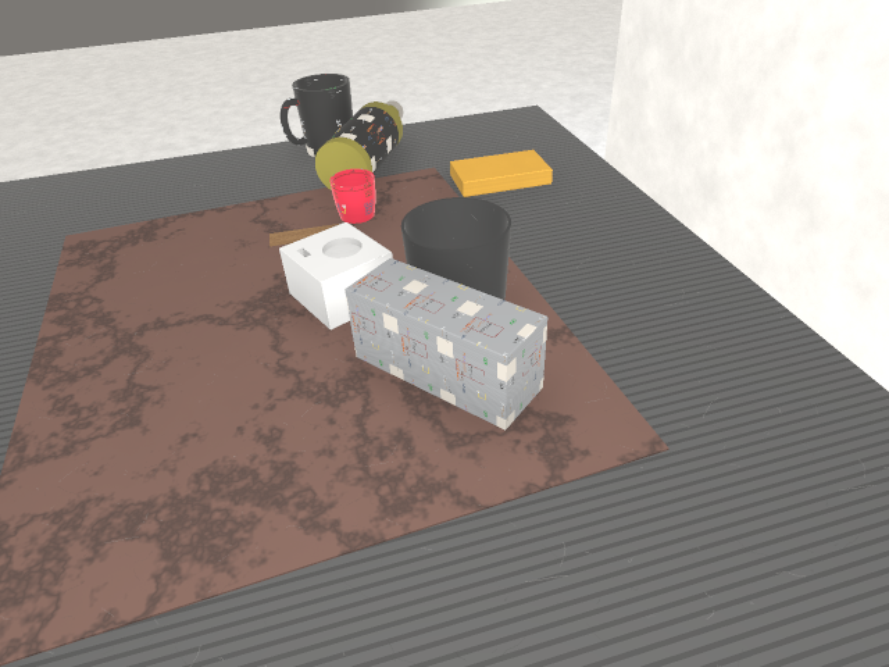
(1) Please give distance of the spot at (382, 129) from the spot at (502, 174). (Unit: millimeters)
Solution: About 165 mm
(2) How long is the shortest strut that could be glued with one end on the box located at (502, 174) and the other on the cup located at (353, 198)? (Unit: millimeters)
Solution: About 106 mm
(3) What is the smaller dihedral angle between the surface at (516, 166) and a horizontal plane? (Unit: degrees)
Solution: About 0 degrees
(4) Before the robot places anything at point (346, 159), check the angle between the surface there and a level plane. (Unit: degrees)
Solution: About 90 degrees
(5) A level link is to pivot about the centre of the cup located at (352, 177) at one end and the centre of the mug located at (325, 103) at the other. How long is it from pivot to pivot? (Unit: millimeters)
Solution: About 216 mm
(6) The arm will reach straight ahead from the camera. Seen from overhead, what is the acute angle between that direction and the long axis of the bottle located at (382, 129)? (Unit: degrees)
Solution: About 16 degrees
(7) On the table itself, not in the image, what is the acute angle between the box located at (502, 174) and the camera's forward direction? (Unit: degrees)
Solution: About 78 degrees
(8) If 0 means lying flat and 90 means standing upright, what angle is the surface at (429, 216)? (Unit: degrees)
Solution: About 88 degrees
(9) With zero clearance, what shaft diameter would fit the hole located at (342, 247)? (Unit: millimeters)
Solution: About 36 mm
